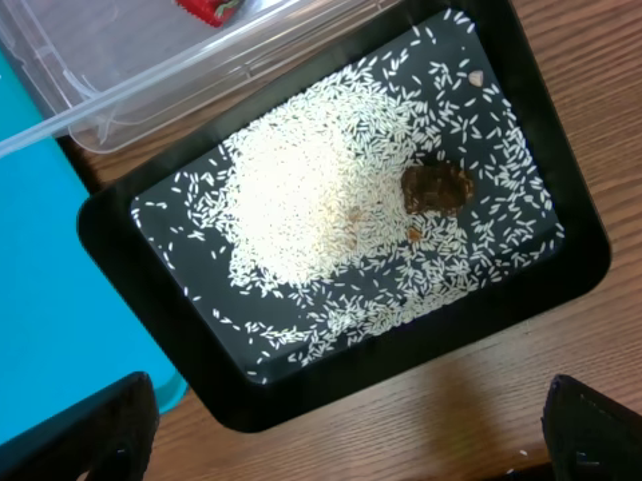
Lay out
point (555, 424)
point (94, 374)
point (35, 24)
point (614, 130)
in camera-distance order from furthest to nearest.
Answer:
point (94, 374), point (35, 24), point (614, 130), point (555, 424)

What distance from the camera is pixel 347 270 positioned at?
0.29 m

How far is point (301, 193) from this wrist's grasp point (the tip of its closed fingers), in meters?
0.20

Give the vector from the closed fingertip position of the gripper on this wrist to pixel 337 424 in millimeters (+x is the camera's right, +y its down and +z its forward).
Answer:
(8, 109, 243)

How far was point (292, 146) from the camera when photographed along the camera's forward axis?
0.887 feet

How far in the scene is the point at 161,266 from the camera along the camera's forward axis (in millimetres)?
310

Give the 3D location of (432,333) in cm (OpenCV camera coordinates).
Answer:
(7.6, 6.3, 28.9)

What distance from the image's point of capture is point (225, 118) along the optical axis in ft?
0.87

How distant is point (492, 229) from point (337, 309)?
11.8 cm

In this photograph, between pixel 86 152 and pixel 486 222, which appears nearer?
pixel 486 222

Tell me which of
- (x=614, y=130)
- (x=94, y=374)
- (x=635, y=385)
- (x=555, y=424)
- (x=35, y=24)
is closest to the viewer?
(x=555, y=424)

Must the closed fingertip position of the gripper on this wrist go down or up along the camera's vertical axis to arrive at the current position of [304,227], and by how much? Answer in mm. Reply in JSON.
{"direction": "up", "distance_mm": 43}

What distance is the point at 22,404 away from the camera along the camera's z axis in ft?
1.21

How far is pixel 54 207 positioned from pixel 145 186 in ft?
0.23

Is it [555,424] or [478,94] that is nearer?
[555,424]

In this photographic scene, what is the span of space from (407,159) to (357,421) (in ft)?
0.67

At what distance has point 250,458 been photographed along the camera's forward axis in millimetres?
359

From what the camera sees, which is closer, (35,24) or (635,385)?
(35,24)

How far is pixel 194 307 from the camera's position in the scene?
0.32m

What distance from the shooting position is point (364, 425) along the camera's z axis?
1.099 ft

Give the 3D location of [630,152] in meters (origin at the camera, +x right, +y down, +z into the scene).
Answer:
(0.188, -0.053, 0.249)

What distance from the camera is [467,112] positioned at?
251 mm

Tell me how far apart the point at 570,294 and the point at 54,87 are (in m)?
0.34

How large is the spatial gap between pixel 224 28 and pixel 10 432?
1.226ft

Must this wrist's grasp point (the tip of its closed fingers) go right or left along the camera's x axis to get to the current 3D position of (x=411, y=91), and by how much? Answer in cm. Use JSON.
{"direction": "right", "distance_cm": 4.8}

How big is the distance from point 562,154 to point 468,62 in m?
0.07

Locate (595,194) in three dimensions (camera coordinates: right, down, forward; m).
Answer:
(0.172, -0.029, 0.260)
